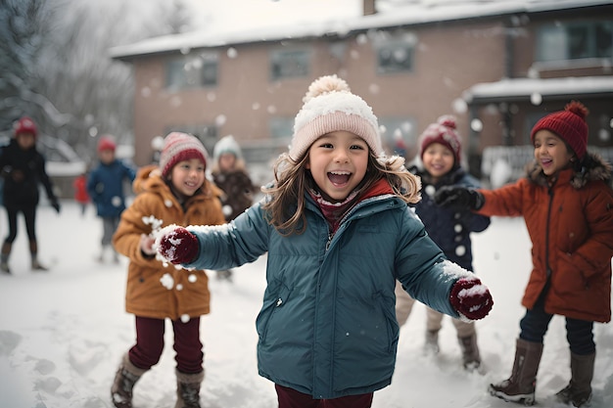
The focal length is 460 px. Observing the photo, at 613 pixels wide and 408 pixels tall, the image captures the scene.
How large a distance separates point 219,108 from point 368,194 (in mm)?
16219

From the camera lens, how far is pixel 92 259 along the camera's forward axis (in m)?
6.72

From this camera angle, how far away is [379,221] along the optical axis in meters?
1.79

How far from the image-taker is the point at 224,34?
17.0 meters

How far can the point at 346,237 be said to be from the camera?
1764 mm

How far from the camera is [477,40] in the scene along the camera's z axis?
13273mm

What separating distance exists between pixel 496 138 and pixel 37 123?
19.2m

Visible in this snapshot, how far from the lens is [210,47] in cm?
1686

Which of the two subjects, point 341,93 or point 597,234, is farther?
point 597,234

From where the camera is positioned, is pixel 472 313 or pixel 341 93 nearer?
pixel 472 313

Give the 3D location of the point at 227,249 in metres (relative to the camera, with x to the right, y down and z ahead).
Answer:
(-0.32, 0.19, 1.89)

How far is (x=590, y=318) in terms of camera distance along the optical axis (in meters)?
2.47

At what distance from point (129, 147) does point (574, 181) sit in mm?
32353

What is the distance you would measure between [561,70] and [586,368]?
12949 mm

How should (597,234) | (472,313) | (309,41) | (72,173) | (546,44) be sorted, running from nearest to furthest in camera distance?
(472,313), (597,234), (546,44), (309,41), (72,173)

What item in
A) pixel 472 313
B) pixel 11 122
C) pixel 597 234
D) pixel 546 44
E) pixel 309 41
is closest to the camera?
pixel 472 313

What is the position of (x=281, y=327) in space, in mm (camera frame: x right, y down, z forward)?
(-95, 472, 1760)

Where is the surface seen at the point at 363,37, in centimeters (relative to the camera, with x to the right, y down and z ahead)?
(186, -539, 1491)

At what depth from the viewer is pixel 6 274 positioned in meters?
5.31

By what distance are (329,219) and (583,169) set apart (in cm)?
158

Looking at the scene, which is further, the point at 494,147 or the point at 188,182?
the point at 494,147

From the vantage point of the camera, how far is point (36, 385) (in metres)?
2.48

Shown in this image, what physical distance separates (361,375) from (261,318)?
44cm
